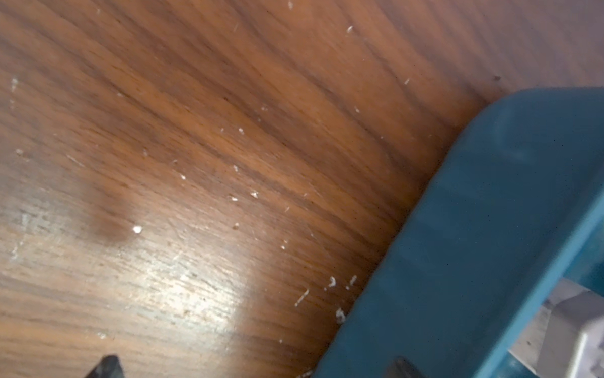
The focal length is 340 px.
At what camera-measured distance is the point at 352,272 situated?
0.546 ft

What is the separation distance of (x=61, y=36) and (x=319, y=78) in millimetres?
86

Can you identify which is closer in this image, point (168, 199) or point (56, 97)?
point (56, 97)

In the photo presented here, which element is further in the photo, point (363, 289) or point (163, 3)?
point (363, 289)

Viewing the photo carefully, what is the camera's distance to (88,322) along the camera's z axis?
121 millimetres

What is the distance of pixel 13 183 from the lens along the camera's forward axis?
0.094m

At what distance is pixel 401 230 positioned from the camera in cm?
16.0

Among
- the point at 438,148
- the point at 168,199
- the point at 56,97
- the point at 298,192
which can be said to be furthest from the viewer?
the point at 438,148

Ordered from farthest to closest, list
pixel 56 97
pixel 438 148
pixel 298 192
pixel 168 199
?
pixel 438 148, pixel 298 192, pixel 168 199, pixel 56 97

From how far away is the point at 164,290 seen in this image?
0.425 ft

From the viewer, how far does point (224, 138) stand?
11.8cm

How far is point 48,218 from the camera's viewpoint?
10.2 centimetres

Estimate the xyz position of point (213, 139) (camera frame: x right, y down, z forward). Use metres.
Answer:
(-0.032, -0.017, 0.116)

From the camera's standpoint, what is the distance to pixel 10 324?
109mm

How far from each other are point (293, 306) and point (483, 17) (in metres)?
0.140

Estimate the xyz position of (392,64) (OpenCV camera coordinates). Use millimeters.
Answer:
(34, -46, 136)

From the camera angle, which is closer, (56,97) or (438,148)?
(56,97)

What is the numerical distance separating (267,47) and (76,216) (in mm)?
85

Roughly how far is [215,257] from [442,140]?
10.9 centimetres

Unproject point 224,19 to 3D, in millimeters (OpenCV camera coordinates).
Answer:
(-25, -52, 104)

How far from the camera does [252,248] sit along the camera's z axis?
13.9cm

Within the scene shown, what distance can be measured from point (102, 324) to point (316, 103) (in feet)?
0.371

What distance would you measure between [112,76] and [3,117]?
3.3 cm
